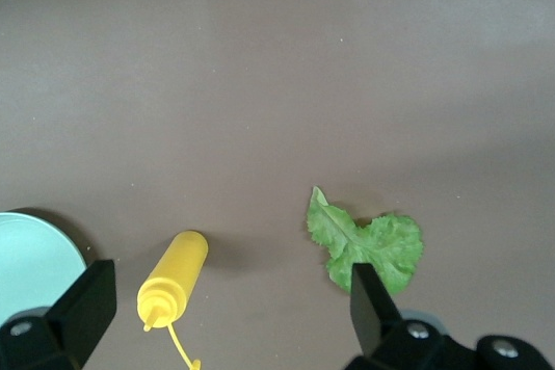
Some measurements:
> What planar move lines the claw up with the yellow squeeze bottle @ (164, 294), no forward motion (cm)? Digits only. Positive means right and down.
[-8.0, +12.4]
> find the forward offset of the yellow squeeze bottle @ (164, 294) from the fingertips along the tool axis
Give it in cm. Digits only.
20.2
